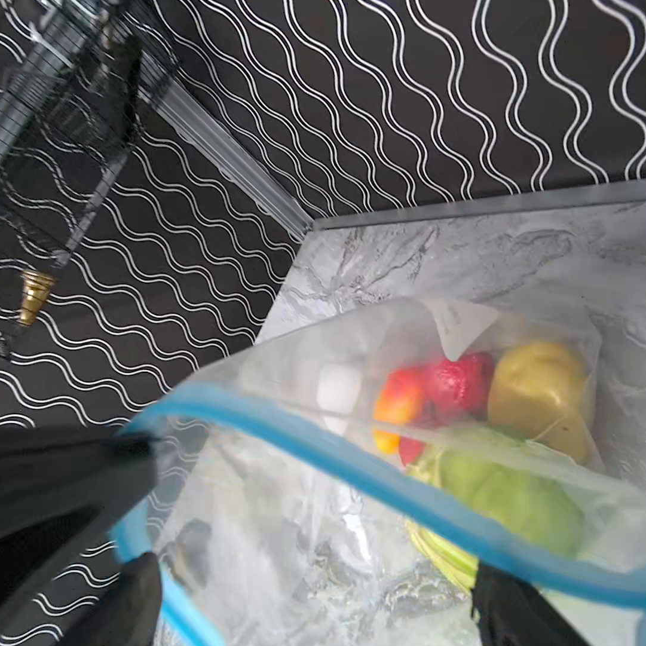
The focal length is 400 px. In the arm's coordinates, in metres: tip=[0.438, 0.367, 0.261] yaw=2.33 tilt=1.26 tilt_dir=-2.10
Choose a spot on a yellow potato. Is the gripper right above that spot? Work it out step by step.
Yellow potato: pixel (535, 395)
Where the gripper would land: (579, 643)
Offset right in the picture ≈ 0.032 m (as if seen from straight overhead; perspective puts the point's pixel left of the landing spot)
Offset up in the picture ≈ 0.125 m
Picture right, in the arm's axes = (cos(yaw), sin(yaw)) = (cos(2.33), sin(2.33)) = (-0.688, 0.725)
Picture up, in the arm's axes = (-sin(yaw), cos(yaw)) = (-0.725, -0.688)
Move = offset right × picture right + offset up × picture up = 0.032 × (-0.688, 0.725) + 0.125 × (-0.725, -0.688) = (-0.113, -0.063) m
Target = tip + move = (0.438, 0.367) + (-0.113, -0.063) = (0.325, 0.304) m
Distance to move = √((-0.113)² + (-0.063)²) = 0.129 m
Lined up (within 0.02 m)? 0.129 ≥ 0.02, so no
